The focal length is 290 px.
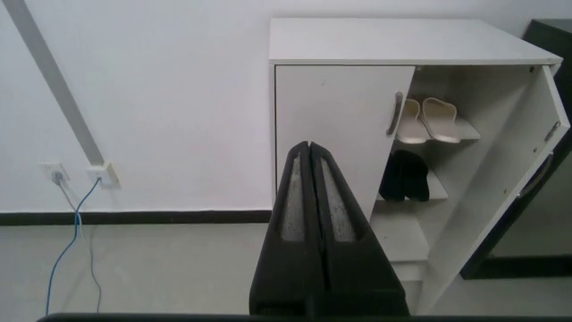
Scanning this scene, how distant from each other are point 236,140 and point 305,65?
49.2 cm

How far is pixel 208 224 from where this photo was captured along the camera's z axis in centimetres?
117.7

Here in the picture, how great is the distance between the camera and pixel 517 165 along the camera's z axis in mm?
607

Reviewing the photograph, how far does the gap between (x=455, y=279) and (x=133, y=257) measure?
116.3 cm

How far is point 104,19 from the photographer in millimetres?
698

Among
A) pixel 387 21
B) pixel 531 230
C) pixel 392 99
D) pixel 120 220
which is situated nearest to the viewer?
pixel 392 99

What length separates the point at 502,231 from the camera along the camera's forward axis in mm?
809

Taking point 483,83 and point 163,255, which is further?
point 163,255

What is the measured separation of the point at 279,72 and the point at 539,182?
65.5cm

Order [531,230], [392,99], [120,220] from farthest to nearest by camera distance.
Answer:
[120,220] → [531,230] → [392,99]

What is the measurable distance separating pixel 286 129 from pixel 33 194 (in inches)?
41.78

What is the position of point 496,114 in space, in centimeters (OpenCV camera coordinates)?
(46.3, -11.1, 64.8)

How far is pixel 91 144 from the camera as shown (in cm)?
91.7

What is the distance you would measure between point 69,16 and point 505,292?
1.538 m

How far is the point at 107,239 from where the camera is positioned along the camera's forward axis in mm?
1125

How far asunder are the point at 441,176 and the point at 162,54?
0.850 meters

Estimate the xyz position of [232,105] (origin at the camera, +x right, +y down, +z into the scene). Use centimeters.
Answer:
(-15.6, -17.0, 85.9)

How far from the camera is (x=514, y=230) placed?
869 mm

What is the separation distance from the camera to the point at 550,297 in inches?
40.04

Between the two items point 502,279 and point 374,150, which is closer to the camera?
point 374,150

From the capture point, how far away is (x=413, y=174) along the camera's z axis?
876 millimetres

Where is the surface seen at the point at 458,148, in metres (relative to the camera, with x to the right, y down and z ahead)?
(0.461, -0.042, 0.792)

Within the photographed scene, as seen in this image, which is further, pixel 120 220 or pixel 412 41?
pixel 120 220
